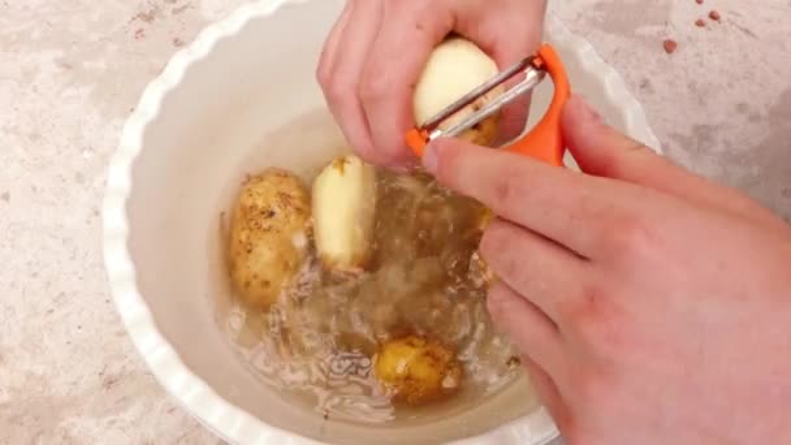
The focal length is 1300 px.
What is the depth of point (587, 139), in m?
0.530
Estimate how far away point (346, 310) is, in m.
0.725
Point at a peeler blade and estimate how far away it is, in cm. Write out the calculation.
Pixel: (491, 106)
Edge pixels: (428, 134), (539, 68)
Span in the image = √((539 - 428)² + (134 - 68)²) = 129 px
Physical span ≈ 5.5 cm
Distance from the camera = focal length × physical span / span in the image = 1300 × 5.5 / 129 = 55.4 cm
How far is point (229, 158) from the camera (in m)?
0.774
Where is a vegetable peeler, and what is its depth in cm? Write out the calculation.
Pixel: (531, 141)
Edge pixels: (406, 139), (570, 93)
Span in the image = √((570 - 406)² + (139 - 93)²) = 170 px
Physical span ≈ 7.3 cm
Distance from the camera = focal length × physical span / span in the image = 1300 × 7.3 / 170 = 55.8 cm
